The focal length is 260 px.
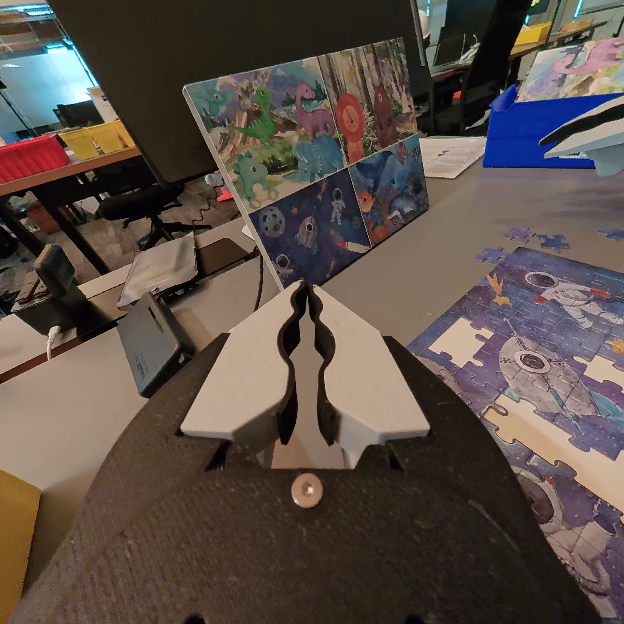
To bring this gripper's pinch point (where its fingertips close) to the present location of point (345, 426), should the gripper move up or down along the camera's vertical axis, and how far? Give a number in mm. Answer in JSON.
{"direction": "down", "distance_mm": 45}

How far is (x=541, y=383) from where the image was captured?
0.197m

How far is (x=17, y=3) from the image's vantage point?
3.441 metres

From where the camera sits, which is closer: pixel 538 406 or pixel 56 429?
pixel 538 406

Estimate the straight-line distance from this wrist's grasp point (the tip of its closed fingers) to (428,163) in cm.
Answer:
60.4

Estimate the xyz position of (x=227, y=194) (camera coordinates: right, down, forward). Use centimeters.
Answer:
(-90.7, -127.2, 282.6)

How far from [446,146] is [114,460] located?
838mm

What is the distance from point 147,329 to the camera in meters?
0.271

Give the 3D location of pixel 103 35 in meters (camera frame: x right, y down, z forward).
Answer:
(-0.167, -0.222, 0.211)

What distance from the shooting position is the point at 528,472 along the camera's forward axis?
0.526 feet

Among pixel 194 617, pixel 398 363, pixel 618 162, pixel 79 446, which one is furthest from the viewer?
pixel 618 162

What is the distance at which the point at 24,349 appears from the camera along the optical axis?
0.338 metres

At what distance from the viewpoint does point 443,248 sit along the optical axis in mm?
348

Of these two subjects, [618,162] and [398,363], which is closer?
[398,363]

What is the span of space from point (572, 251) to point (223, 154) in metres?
0.392

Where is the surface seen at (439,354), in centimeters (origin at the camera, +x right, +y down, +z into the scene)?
(11.3, 3.7, 23.1)

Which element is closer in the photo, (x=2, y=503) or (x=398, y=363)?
(x=398, y=363)

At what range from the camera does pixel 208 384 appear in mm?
77

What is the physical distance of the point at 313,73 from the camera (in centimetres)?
27.8

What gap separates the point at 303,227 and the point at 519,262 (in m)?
0.252

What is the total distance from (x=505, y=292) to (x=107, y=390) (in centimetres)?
41.9

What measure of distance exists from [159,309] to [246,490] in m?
0.278

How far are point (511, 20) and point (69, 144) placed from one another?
2.452 meters

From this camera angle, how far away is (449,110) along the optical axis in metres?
1.973

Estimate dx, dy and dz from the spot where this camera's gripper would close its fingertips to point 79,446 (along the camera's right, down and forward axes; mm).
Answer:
(-200, 130, 72)

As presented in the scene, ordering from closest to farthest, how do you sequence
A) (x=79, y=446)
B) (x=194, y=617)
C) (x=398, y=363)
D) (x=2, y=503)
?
(x=194, y=617) < (x=398, y=363) < (x=2, y=503) < (x=79, y=446)

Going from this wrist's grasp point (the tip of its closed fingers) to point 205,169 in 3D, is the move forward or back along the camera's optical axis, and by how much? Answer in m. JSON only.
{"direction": "forward", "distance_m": 0.106}
